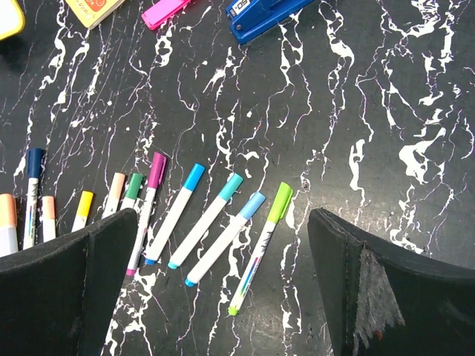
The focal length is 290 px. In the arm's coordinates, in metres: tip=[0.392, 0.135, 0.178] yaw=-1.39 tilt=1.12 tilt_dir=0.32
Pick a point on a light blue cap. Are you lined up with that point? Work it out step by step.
Light blue cap: at (253, 205)
Spot straight below the gripper: (268, 229)
Gap right in the picture ~ -0.015 m
Gap up in the picture ~ 0.025 m
Picture right, in the arm's axes = (cos(yaw), sin(yaw)) = (cos(-1.39), sin(-1.39)) = (0.180, -0.984)
Picture up, in the arm's axes = (-sin(yaw), cos(yaw)) = (0.984, 0.180)
Move = gap right * picture right + gap up * picture up = -0.015 * (0.180, -0.984) + 0.025 * (0.984, 0.180) = (0.022, 0.019) m
New position = tip + move = (0.392, 0.135) + (0.022, 0.019) = (0.414, 0.154) m
Length of the move = sqrt(0.022**2 + 0.019**2) = 0.029 m
Lined up (within 0.02 m)? 0.029 >= 0.02, so no
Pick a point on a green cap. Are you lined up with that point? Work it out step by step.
Green cap: at (280, 202)
Spot straight below the gripper: (268, 229)
Gap right in the picture ~ 0.013 m
Gap up in the picture ~ 0.026 m
Picture right, in the arm's axes = (cos(yaw), sin(yaw)) = (cos(-1.39), sin(-1.39)) = (0.180, -0.984)
Picture up, in the arm's axes = (-sin(yaw), cos(yaw)) = (0.984, 0.180)
Move = gap right * picture right + gap up * picture up = 0.013 * (0.180, -0.984) + 0.026 * (0.984, 0.180) = (0.028, -0.008) m
New position = tip + move = (0.392, 0.135) + (0.028, -0.008) = (0.420, 0.127) m
Length of the move = sqrt(0.028**2 + (-0.008)**2) = 0.029 m
Lined up (within 0.02 m)? 0.029 >= 0.02, so no
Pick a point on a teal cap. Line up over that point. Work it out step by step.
Teal cap: at (231, 187)
Spot straight below the gripper: (268, 229)
Gap right in the picture ~ -0.038 m
Gap up in the picture ~ 0.044 m
Picture right, in the arm's axes = (cos(yaw), sin(yaw)) = (cos(-1.39), sin(-1.39)) = (0.180, -0.984)
Picture up, in the arm's axes = (-sin(yaw), cos(yaw)) = (0.984, 0.180)
Move = gap right * picture right + gap up * picture up = -0.038 * (0.180, -0.984) + 0.044 * (0.984, 0.180) = (0.036, 0.045) m
New position = tip + move = (0.392, 0.135) + (0.036, 0.045) = (0.428, 0.180) m
Length of the move = sqrt(0.036**2 + 0.045**2) = 0.058 m
Lined up to begin with (within 0.02 m)? 0.058 >= 0.02, so no
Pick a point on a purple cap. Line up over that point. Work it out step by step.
Purple cap: at (157, 169)
Spot straight below the gripper: (268, 229)
Gap right in the picture ~ -0.125 m
Gap up in the picture ~ 0.070 m
Picture right, in the arm's axes = (cos(yaw), sin(yaw)) = (cos(-1.39), sin(-1.39)) = (0.180, -0.984)
Picture up, in the arm's axes = (-sin(yaw), cos(yaw)) = (0.984, 0.180)
Move = gap right * picture right + gap up * picture up = -0.125 * (0.180, -0.984) + 0.070 * (0.984, 0.180) = (0.046, 0.136) m
New position = tip + move = (0.392, 0.135) + (0.046, 0.136) = (0.438, 0.271) m
Length of the move = sqrt(0.046**2 + 0.136**2) = 0.144 m
Lined up to begin with (within 0.02 m)? 0.144 >= 0.02, so no
